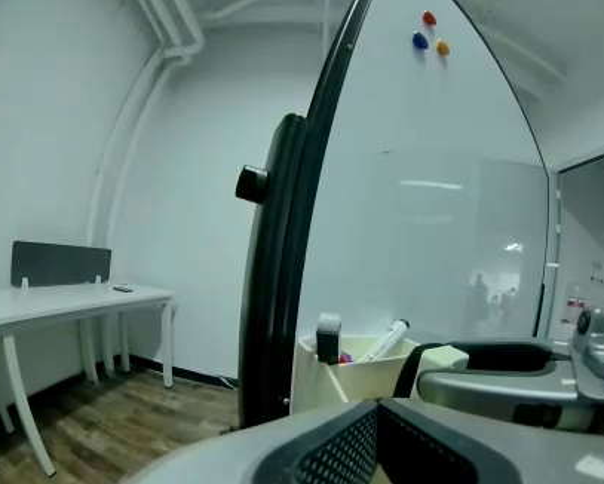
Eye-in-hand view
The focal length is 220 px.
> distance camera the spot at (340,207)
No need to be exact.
approx. 19 cm
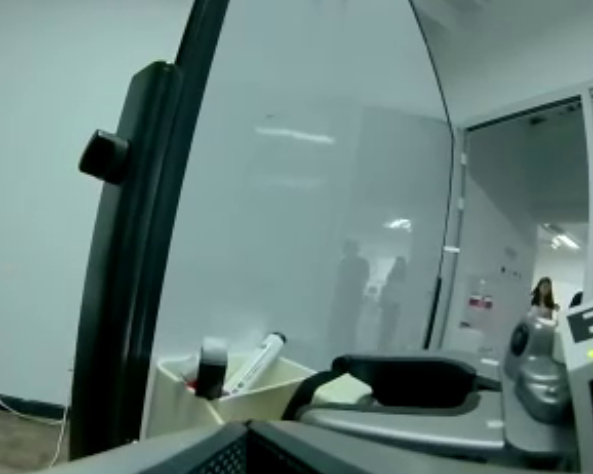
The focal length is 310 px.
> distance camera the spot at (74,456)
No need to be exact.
approx. 12 cm
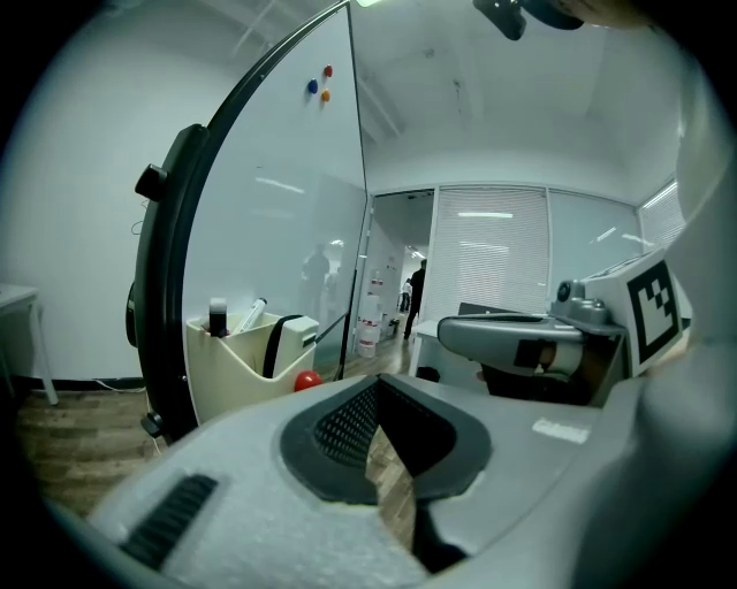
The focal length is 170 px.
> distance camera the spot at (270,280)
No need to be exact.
approx. 25 cm
